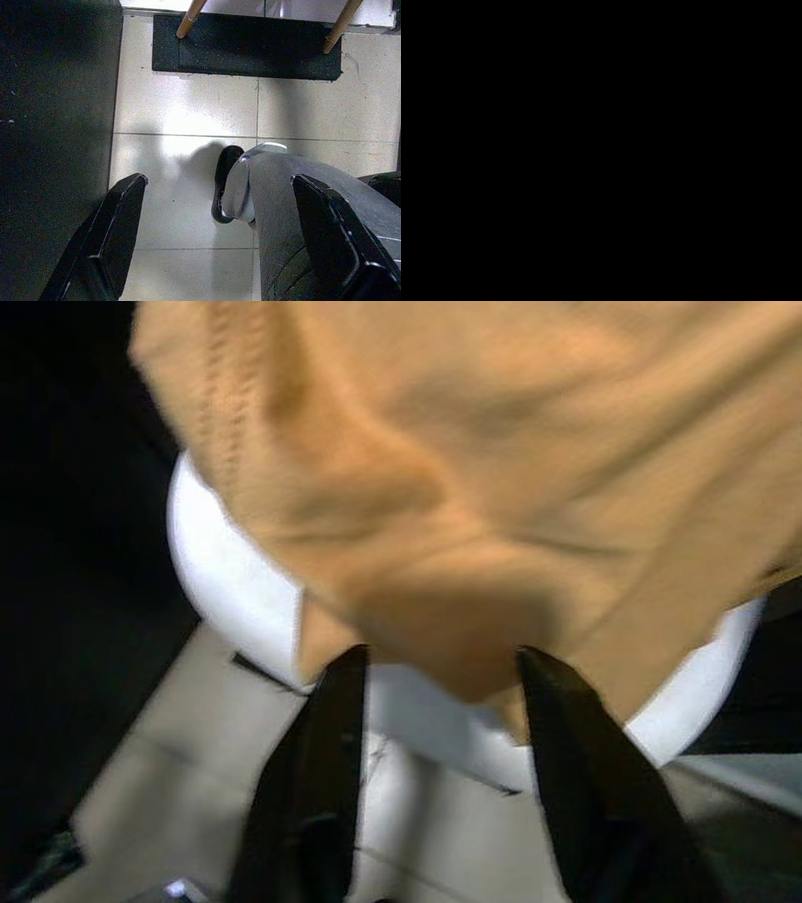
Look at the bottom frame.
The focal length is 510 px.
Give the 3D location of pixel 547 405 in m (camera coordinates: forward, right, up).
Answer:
(0.084, 0.024, 0.032)

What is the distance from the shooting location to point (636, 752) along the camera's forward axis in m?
0.080

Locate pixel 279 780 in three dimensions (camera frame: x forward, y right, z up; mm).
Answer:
(76, -18, -28)

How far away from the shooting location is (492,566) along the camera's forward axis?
0.105m

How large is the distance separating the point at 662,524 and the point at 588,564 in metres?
0.017

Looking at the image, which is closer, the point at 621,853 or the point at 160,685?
the point at 621,853

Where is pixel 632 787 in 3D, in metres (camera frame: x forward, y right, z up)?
(0.073, 0.033, -0.028)

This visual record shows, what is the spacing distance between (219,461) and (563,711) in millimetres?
70

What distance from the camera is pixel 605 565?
111mm

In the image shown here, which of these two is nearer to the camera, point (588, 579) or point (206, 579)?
point (588, 579)

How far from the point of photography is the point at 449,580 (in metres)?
0.104

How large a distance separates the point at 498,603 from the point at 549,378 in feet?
0.150

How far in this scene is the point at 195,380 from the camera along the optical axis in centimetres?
7.6

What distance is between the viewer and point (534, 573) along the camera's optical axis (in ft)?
0.351

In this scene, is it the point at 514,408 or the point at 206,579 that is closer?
the point at 514,408

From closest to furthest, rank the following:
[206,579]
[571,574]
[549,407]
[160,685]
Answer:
[549,407] < [571,574] < [206,579] < [160,685]

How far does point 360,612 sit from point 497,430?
4.5cm

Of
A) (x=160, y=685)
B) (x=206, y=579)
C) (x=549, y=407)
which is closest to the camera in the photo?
(x=549, y=407)

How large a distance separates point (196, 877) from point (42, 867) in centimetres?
19.8

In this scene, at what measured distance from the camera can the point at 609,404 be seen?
0.085m

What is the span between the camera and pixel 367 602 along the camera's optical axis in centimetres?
10.5

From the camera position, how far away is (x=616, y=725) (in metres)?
0.084

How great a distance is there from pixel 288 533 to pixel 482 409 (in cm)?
4.0
